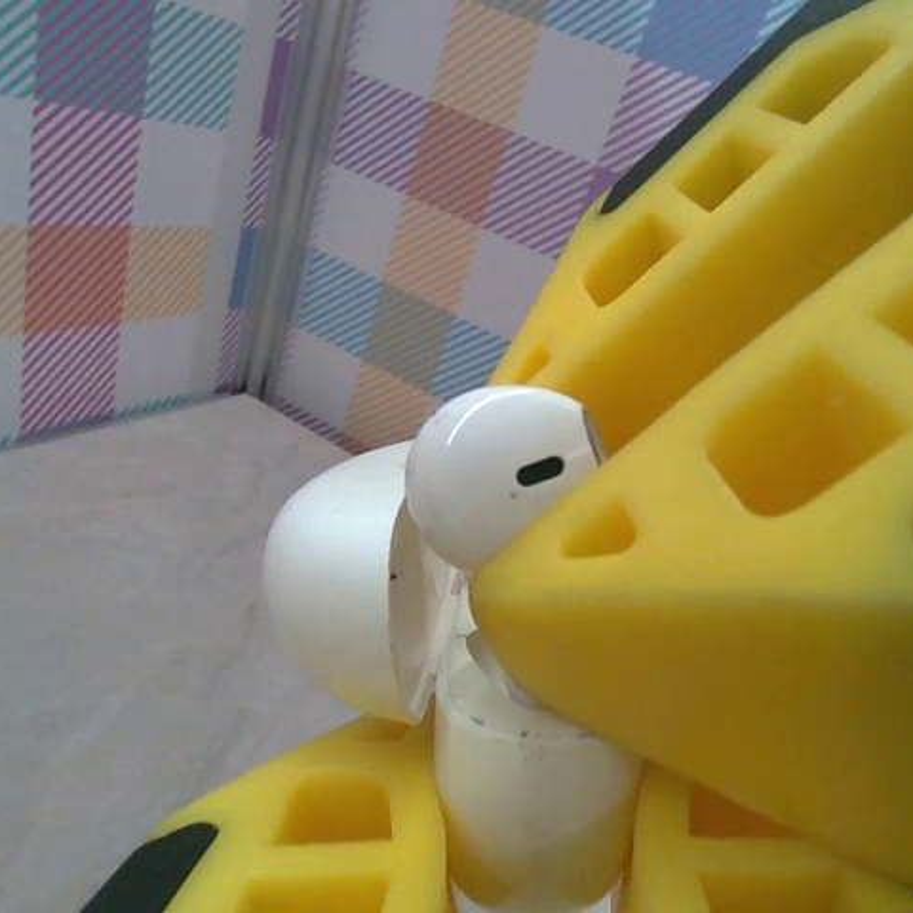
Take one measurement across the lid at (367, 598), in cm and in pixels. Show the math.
Physical span ≈ 2.5 cm
Edge pixels: (318, 476), (417, 719)
Apparent span = √((417 - 318)² + (719 - 476)²) = 262 px
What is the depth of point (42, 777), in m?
0.36
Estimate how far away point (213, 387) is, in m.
0.81
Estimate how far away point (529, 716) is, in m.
0.06
